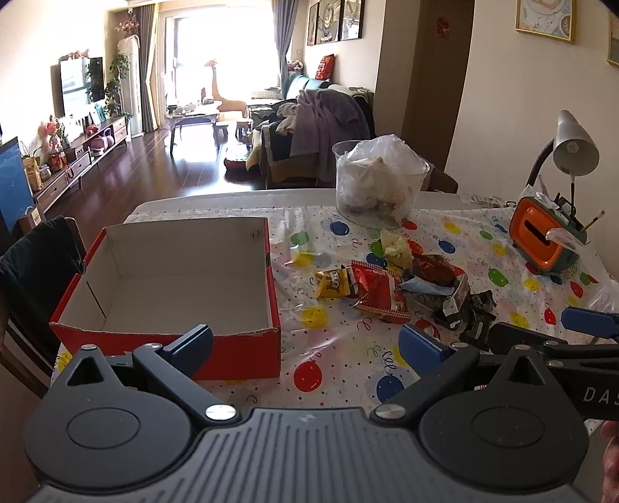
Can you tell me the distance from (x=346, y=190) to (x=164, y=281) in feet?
1.40

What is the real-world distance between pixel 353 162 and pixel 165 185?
2.44m

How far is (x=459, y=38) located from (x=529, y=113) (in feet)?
5.70

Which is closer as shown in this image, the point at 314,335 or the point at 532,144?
the point at 314,335

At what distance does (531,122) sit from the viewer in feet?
2.46

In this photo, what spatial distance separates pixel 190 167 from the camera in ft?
9.21

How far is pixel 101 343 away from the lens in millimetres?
249

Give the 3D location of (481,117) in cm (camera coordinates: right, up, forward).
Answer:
(77.7, 63.0, 100.7)

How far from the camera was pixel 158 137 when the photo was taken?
3775 mm

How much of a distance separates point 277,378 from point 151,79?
495.5cm

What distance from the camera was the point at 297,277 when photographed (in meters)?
0.49

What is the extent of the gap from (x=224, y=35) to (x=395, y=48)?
123.65 inches

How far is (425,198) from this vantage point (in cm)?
80.0

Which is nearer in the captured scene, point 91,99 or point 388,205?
point 388,205

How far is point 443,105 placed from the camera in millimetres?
2055

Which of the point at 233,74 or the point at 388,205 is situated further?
the point at 233,74

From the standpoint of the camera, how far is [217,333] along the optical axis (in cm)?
38.9

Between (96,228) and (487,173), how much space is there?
260.8 cm

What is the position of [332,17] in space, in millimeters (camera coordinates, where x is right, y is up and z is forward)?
(292, 2705, 2416)

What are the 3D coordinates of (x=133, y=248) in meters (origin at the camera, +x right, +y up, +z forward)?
(-0.290, 0.017, 0.427)

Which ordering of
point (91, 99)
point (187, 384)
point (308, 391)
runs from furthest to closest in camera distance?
point (91, 99) → point (308, 391) → point (187, 384)

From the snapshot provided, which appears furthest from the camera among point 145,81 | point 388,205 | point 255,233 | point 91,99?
point 145,81

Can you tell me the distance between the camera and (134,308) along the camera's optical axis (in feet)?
1.33
